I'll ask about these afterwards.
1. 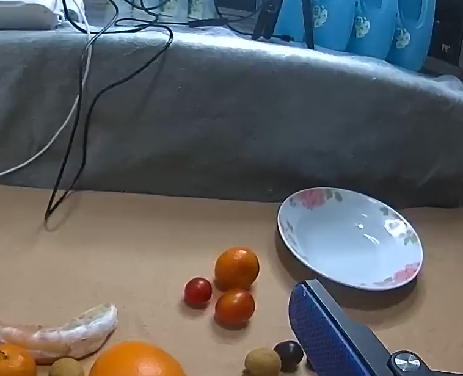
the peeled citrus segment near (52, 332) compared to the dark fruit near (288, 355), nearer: peeled citrus segment
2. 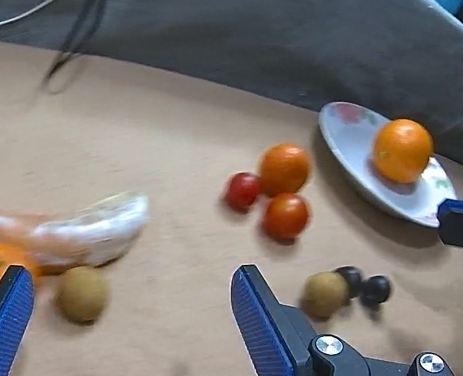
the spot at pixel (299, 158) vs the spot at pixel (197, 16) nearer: spot at pixel (299, 158)
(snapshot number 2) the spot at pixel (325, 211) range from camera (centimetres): 30.8
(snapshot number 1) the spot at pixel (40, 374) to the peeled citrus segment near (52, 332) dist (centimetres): 3.4
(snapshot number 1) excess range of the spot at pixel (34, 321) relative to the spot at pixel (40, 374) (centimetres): 3.8
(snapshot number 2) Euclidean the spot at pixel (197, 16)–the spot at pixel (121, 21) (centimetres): 7.3
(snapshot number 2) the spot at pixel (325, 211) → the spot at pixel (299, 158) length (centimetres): 5.7
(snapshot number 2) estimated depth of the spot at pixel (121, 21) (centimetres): 32.4
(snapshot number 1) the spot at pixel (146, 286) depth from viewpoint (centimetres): 32.6
